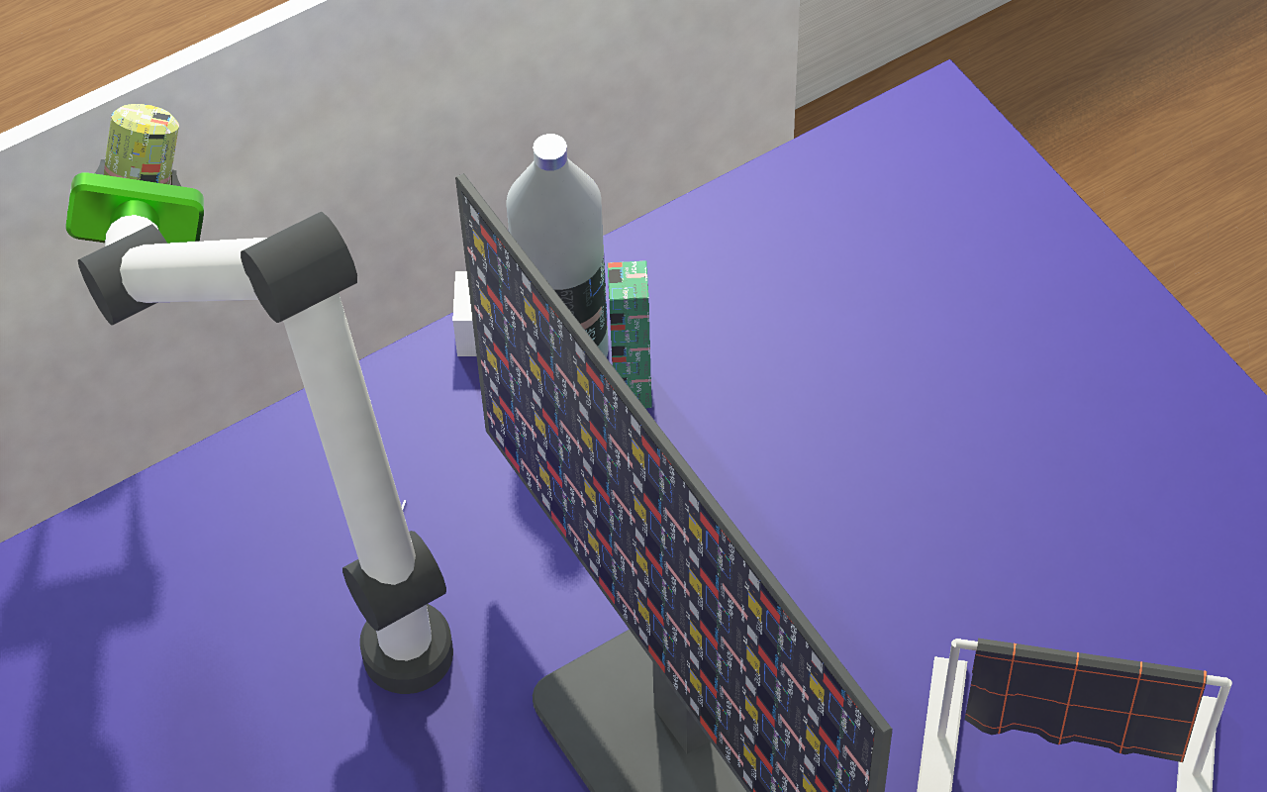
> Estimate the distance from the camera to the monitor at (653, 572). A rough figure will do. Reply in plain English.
In camera coordinates, the monitor at (653, 572) has a depth of 2.2 meters.
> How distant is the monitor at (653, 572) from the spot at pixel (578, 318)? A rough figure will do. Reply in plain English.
The 3D distance between the spot at pixel (578, 318) and the monitor at (653, 572) comes to 0.4 meters.
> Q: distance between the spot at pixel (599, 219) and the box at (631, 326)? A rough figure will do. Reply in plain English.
Between the spot at pixel (599, 219) and the box at (631, 326), the distance is 0.1 meters.
